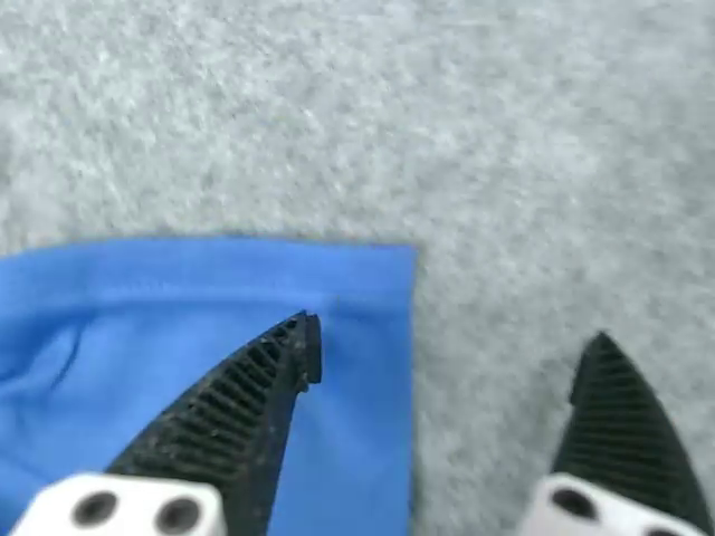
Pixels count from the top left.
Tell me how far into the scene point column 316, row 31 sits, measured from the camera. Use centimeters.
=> 12.4 centimeters
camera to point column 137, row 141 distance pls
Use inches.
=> 5.1 inches
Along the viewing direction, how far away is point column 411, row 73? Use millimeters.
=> 127 millimeters
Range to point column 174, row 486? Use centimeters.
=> 7.6 centimeters
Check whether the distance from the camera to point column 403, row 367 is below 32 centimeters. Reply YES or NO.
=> YES
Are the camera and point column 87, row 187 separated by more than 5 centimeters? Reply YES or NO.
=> YES
